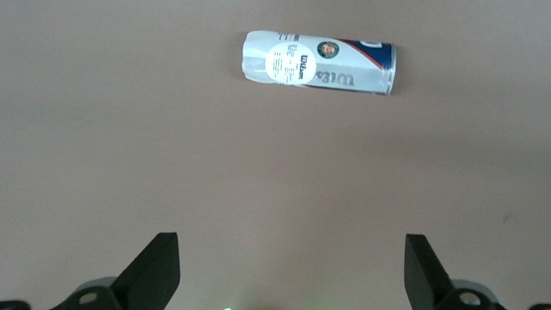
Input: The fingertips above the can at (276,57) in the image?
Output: no
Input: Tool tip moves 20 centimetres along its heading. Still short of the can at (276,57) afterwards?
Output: yes
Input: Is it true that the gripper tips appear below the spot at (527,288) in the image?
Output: no
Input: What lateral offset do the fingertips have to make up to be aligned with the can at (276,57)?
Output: 4.2 centimetres left
